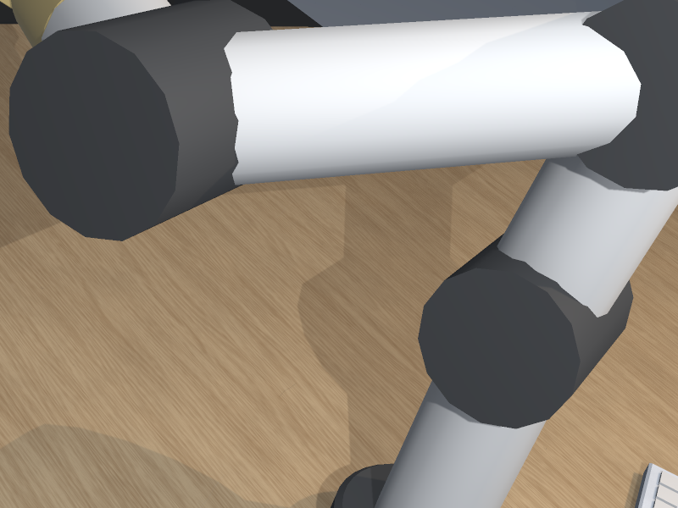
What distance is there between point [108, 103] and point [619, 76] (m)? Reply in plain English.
It's about 0.225 meters.
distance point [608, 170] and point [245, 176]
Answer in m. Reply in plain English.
Approximately 0.169 meters.
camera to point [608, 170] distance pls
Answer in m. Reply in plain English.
0.558 meters or so.
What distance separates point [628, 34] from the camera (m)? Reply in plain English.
Close to 0.534 meters.
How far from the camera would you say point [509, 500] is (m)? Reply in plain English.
It's about 0.835 meters away.
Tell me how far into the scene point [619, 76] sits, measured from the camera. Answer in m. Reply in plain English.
0.536 meters, roughly.
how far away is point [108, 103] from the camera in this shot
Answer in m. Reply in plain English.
It's about 0.478 meters away.
